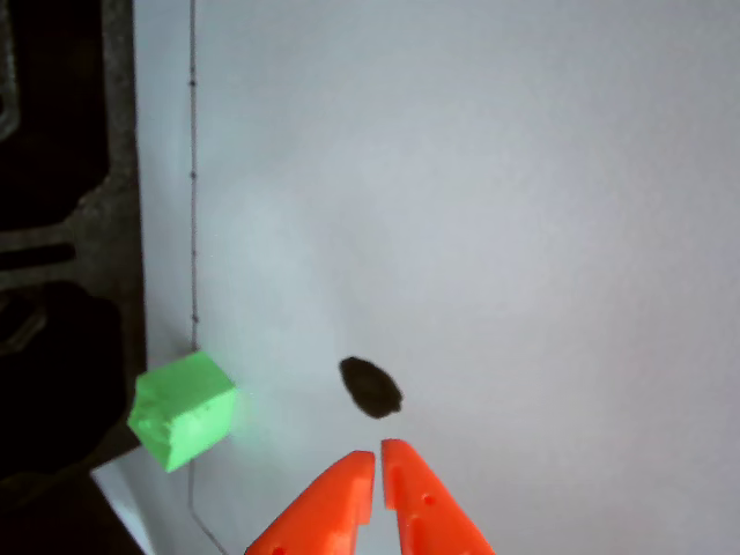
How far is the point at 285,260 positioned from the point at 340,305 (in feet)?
0.10

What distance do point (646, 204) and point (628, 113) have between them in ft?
0.06

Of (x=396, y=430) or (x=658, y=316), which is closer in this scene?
(x=658, y=316)

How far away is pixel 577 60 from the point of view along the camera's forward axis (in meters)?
0.08

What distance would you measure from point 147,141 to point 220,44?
0.213 feet

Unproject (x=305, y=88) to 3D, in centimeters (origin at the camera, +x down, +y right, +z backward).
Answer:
(-6.1, -1.9, -12.6)

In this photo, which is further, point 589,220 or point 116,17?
point 116,17

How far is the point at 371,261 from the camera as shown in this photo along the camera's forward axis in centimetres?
12.5

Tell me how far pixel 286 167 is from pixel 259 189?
1.7 cm

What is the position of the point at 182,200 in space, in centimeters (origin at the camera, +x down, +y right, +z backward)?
(-3.7, -8.2, -17.8)

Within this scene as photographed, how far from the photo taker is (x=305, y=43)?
123 millimetres

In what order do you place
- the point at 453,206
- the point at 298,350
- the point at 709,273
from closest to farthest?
1. the point at 709,273
2. the point at 453,206
3. the point at 298,350

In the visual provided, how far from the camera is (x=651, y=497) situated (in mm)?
89

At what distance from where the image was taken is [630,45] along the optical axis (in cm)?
7.5

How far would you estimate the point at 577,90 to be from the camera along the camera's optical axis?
3.27 inches

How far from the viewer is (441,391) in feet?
0.39

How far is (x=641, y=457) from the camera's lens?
0.293 ft

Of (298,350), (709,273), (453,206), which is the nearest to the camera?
(709,273)

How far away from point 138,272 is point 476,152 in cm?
18.0

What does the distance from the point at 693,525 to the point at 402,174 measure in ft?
0.35

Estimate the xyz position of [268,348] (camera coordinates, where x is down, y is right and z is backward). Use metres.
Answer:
(0.027, -0.041, -0.165)

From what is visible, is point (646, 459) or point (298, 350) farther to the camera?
point (298, 350)

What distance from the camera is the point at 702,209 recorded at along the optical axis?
0.243ft
